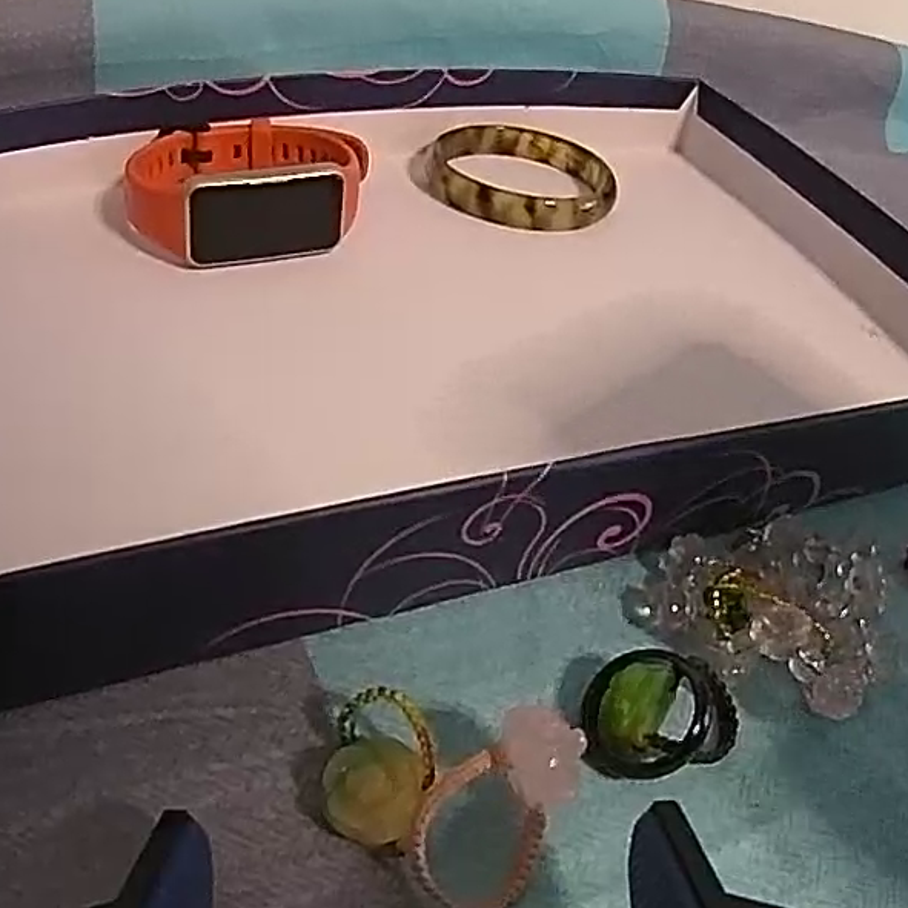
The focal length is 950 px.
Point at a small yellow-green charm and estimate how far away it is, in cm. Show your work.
Location: (378, 778)
Edges: (353, 841), (388, 736)
Span in pixels = √((388 − 353)² + (841 − 736)²) = 111 px
Real span ≈ 1.7 cm
Distance from the camera = focal length × real span ÷ span in pixels = 950 × 1.7 ÷ 111 = 14.5 cm
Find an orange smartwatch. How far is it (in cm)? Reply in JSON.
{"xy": [217, 195], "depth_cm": 21.8}
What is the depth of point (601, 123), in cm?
31.1
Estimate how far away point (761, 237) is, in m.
0.29
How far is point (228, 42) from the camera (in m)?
0.31
